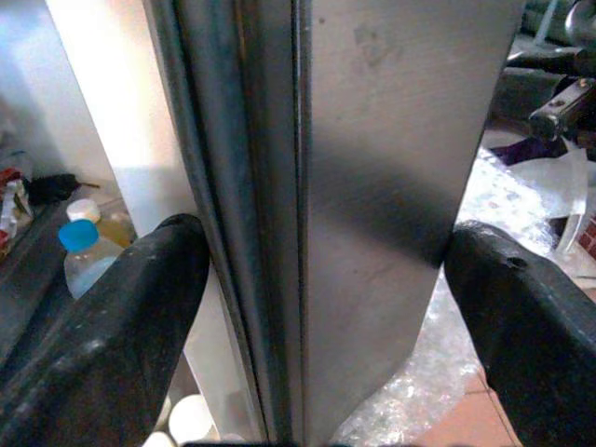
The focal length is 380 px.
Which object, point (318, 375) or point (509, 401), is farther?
point (318, 375)

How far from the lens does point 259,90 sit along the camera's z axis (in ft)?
0.208

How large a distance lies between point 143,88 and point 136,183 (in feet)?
0.080

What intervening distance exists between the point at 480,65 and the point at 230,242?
0.063 meters

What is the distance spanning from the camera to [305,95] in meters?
0.060

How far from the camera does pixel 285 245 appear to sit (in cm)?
7.7

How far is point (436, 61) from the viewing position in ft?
0.231

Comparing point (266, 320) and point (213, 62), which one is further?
point (266, 320)

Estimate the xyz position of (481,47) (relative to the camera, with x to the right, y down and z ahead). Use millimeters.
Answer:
(36, -35, 74)

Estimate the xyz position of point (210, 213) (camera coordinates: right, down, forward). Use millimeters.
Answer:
(-19, -2, 79)

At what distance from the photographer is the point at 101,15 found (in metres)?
0.074

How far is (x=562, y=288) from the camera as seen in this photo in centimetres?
6.6

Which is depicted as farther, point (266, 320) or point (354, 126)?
point (266, 320)

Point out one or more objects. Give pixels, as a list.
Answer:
- blue-capped bottle (79, 237)

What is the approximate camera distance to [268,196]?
73 millimetres

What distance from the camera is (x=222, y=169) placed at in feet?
0.240

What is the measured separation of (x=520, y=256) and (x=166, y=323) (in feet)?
0.230
